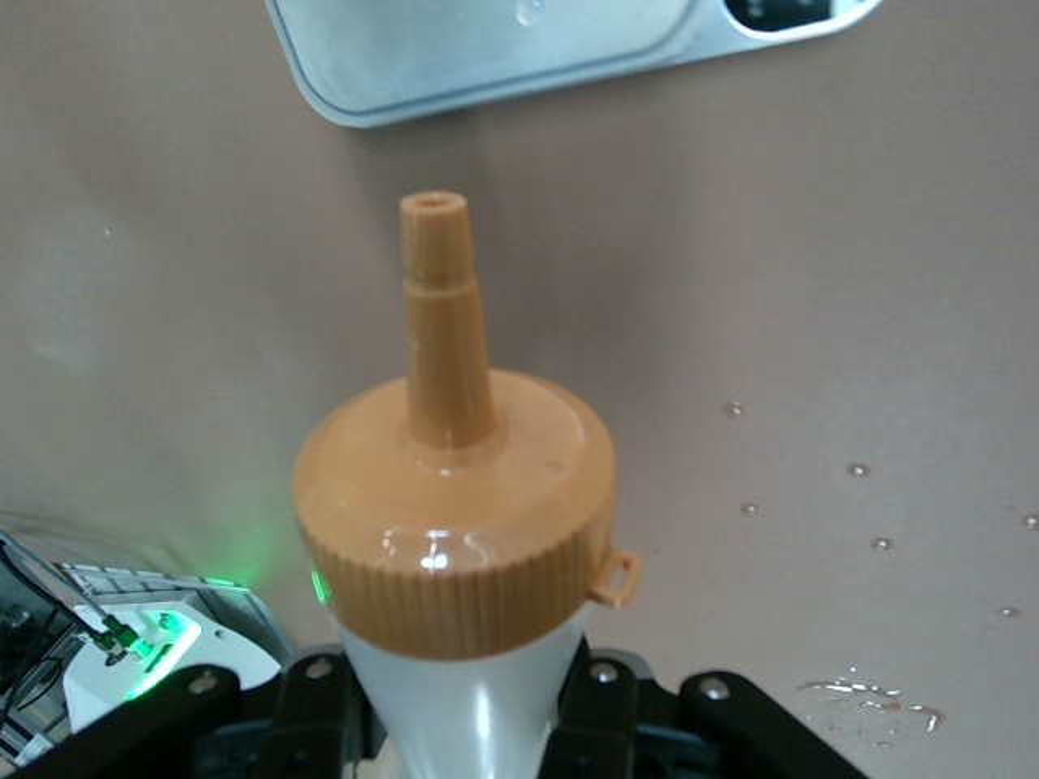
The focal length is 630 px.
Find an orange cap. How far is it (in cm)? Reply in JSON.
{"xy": [452, 490], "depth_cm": 8.9}
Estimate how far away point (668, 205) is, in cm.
26.0
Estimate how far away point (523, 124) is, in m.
0.255
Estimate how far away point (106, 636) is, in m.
0.579
